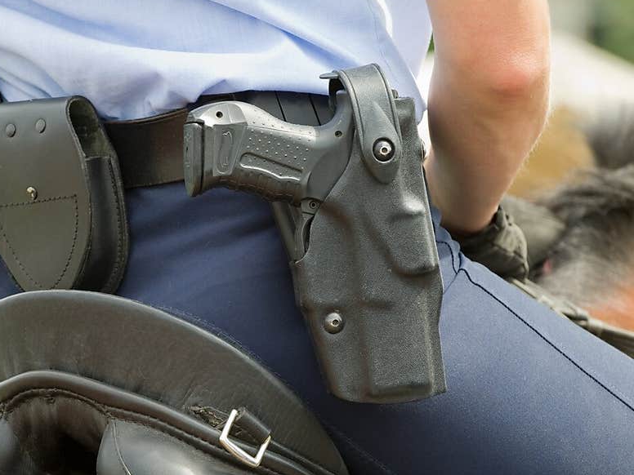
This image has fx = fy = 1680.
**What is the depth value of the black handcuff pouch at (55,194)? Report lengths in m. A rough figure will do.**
1.08 m.

